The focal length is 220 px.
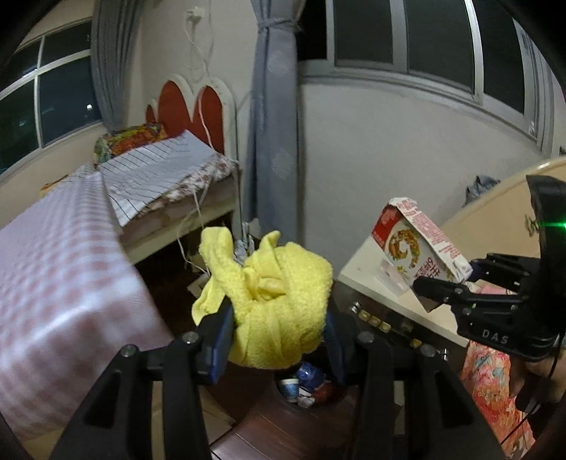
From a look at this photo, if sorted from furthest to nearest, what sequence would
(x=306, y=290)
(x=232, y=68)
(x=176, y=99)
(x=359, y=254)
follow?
1. (x=176, y=99)
2. (x=232, y=68)
3. (x=359, y=254)
4. (x=306, y=290)

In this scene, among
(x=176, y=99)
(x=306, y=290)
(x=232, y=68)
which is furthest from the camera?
(x=176, y=99)

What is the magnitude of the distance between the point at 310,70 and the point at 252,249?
902mm

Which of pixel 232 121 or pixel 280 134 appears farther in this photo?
pixel 232 121

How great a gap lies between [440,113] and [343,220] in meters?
0.562

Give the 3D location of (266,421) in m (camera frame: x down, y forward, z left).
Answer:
(0.630, 0.566, 0.034)

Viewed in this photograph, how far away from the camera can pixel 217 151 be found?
1.062m

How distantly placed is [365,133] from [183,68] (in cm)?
126.6

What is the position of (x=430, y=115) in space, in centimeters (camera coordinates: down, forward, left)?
(-38.2, 44.4, -46.6)

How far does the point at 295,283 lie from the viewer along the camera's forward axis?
0.109 m

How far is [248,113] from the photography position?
0.878 m

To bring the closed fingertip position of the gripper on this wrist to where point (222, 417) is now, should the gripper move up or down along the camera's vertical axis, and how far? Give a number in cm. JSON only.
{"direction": "down", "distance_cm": 42.9}

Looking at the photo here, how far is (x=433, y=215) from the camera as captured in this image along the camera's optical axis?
580 mm

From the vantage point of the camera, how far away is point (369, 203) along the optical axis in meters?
0.734

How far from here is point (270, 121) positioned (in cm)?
63.1

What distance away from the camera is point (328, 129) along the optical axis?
2.294 ft

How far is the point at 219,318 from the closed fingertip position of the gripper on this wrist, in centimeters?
4.9

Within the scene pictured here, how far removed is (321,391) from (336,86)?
104.8cm

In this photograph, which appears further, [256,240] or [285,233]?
[256,240]

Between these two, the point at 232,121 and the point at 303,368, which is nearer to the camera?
the point at 303,368

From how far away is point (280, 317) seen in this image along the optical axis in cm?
9.9

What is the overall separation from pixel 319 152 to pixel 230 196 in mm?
558

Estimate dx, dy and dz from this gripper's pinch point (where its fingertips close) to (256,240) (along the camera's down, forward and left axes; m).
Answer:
(-0.043, 1.175, 0.120)

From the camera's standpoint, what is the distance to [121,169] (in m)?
1.144

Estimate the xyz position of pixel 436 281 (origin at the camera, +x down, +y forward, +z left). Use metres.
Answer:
(0.031, 0.135, -0.127)

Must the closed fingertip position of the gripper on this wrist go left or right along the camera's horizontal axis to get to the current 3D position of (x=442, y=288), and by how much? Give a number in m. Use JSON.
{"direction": "right", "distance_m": 0.127}

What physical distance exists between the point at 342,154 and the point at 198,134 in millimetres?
865
